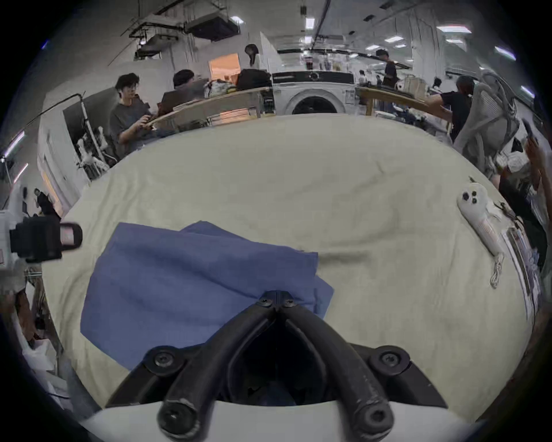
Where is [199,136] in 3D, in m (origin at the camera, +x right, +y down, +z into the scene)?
(-0.332, -0.367, 0.602)

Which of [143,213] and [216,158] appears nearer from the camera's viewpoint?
[143,213]

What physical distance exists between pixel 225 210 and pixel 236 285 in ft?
0.36

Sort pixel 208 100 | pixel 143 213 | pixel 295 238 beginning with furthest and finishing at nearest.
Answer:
pixel 208 100, pixel 143 213, pixel 295 238

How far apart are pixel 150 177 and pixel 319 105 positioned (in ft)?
3.79

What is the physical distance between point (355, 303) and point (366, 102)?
1.36 metres

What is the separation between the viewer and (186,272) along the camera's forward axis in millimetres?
130

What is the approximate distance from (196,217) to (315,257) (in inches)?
6.29

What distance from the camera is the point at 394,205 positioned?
0.591 feet

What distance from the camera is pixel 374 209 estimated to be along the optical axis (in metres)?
0.18

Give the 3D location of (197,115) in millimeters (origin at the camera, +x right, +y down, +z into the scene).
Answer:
(-594, -803, 987)

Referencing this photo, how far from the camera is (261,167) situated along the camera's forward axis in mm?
280

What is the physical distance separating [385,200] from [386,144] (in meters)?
0.28

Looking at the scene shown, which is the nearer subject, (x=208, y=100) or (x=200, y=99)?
(x=208, y=100)

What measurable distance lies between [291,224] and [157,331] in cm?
17.0

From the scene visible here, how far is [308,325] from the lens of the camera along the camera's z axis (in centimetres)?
6.5

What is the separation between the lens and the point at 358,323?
0.10 meters

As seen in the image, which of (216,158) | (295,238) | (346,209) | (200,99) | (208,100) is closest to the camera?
(295,238)

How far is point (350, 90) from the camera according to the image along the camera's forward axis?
0.82m

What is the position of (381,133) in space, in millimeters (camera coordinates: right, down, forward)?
(356, -296, 428)

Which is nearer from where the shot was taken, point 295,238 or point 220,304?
point 220,304

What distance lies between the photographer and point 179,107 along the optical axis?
80.3 cm

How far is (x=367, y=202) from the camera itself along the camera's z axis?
0.619 feet
